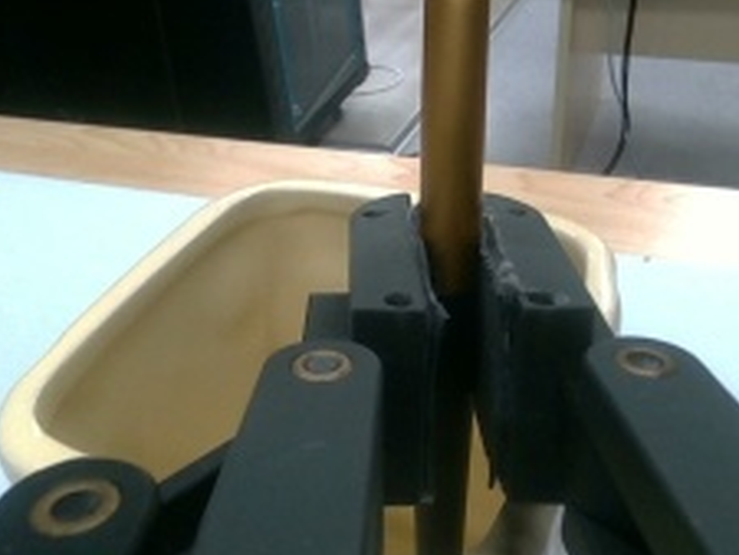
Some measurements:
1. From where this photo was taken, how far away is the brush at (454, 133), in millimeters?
It's about 99mm away.
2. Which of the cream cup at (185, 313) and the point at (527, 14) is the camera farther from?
The point at (527, 14) is further.
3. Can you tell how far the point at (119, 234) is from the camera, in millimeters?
The point at (119, 234) sits about 357mm away.
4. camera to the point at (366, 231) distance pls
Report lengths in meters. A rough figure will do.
The point at (366, 231) sits about 0.11m away.
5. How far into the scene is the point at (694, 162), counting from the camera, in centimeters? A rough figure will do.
Around 169cm.
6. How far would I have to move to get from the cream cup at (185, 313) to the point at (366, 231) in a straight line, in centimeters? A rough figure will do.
It comes to 5cm.
